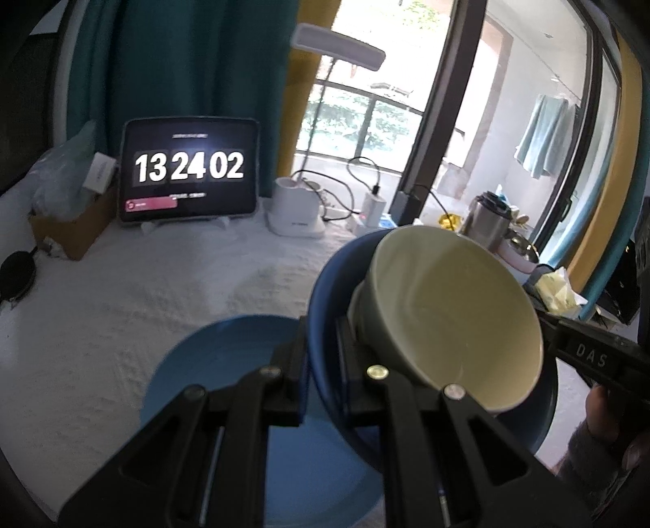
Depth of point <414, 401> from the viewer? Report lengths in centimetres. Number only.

6.1

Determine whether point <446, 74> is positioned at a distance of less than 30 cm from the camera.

No

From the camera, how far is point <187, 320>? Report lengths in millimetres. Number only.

233

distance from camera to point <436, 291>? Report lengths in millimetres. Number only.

162

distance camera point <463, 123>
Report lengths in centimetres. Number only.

182.4

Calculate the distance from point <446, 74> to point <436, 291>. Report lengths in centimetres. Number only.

60.3

